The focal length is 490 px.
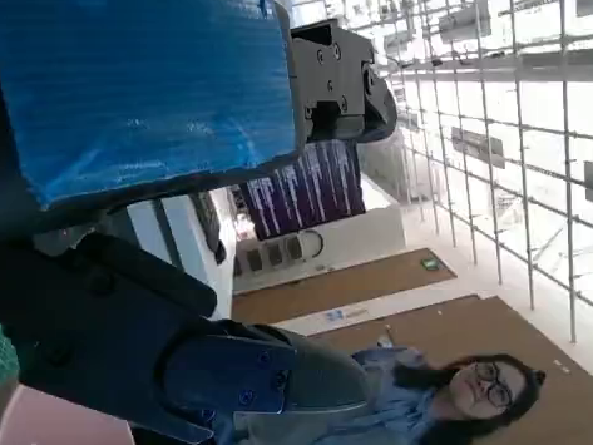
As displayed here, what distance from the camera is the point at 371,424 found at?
1.13 m

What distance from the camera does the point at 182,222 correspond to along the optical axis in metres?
1.06

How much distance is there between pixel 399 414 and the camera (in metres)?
1.15

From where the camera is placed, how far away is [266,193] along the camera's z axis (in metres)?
1.42

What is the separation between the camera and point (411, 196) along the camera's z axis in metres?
5.36

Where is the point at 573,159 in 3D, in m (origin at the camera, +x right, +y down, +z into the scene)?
(1.850, -0.419, 3.257)

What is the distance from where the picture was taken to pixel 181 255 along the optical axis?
107.9 cm

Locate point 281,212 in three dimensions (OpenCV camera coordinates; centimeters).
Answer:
(-4.3, -2.8, 144.6)

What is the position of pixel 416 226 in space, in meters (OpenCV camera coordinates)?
(1.307, 0.043, 5.327)

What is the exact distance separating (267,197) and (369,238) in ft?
11.91

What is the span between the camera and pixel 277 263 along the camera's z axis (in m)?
4.86

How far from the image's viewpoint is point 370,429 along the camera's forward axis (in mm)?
1127

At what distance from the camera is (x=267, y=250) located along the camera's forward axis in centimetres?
483.1
